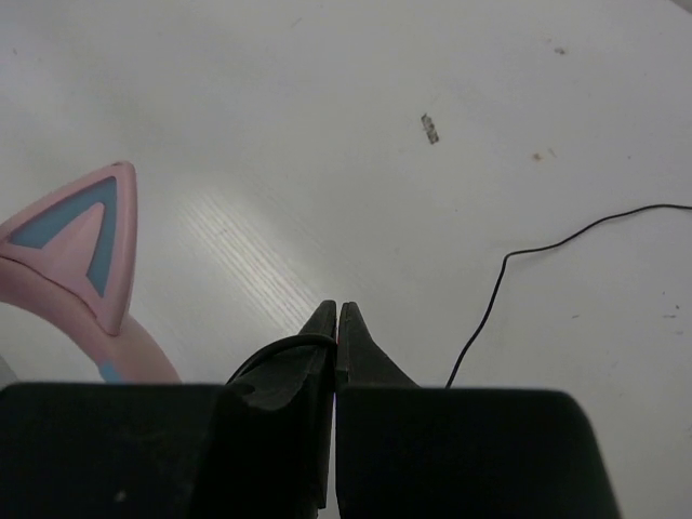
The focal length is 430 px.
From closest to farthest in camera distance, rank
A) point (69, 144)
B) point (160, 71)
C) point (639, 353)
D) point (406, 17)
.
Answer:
1. point (639, 353)
2. point (69, 144)
3. point (160, 71)
4. point (406, 17)

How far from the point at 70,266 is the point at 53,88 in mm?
360

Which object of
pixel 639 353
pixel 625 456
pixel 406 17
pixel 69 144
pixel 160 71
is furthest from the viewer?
pixel 406 17

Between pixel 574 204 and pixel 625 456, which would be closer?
pixel 625 456

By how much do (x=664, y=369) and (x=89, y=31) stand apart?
593 mm

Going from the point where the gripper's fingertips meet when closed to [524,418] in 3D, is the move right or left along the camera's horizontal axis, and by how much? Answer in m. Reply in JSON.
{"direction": "right", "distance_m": 0.019}

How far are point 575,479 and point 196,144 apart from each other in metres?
0.396

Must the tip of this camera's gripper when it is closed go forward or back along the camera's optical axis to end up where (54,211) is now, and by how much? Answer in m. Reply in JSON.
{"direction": "back", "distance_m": 0.022}

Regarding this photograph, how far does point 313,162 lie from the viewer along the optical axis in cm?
37.4

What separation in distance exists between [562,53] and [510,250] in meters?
0.222

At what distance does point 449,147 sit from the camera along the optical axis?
384 millimetres

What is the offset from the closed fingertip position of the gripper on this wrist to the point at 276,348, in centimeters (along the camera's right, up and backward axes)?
(-1.2, -0.2, 5.1)

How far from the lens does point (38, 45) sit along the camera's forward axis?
39.7 cm

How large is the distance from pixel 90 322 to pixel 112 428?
10.5cm

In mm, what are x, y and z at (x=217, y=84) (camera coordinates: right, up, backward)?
(-128, 160, -393)

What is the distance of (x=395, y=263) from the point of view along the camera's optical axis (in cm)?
35.0

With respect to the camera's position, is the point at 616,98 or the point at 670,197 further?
the point at 616,98

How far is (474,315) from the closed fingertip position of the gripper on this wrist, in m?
0.218

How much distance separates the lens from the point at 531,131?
1.291 ft

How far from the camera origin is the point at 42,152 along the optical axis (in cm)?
36.6

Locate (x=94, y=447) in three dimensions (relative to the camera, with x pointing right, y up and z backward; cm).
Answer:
(-1.9, -1.4, -3.1)

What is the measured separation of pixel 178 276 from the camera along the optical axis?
340mm

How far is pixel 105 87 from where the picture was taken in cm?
38.7

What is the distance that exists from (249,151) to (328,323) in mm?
293

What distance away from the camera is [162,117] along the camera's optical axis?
38.1 centimetres

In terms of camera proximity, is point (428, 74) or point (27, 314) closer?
point (27, 314)

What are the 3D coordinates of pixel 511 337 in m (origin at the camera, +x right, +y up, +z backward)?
(0.124, -0.065, -0.336)
